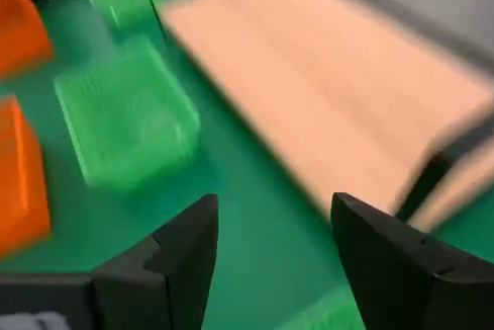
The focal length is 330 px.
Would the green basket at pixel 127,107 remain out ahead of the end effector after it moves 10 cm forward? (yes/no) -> Yes.
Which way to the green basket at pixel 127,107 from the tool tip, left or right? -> left
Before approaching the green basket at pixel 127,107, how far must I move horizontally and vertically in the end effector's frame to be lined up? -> Left 14.6 cm, down 3.3 cm.
